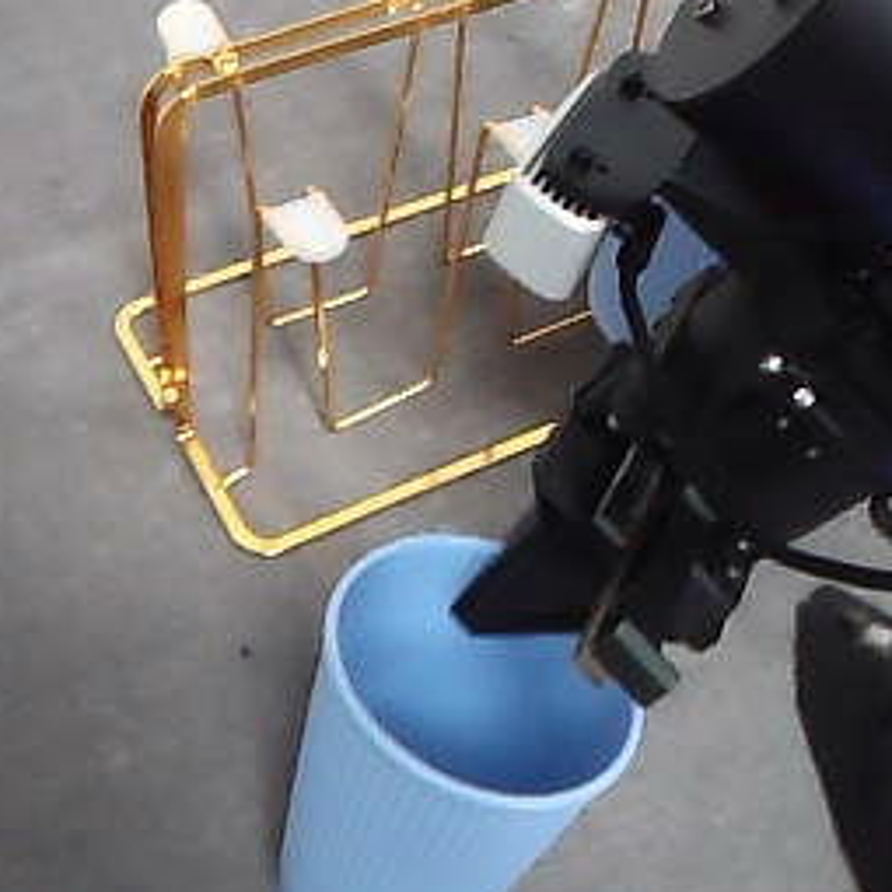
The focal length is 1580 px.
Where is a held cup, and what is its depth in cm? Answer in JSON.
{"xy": [435, 795], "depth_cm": 36.6}
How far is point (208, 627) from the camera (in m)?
0.539
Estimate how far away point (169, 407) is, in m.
0.582
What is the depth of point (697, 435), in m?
0.355
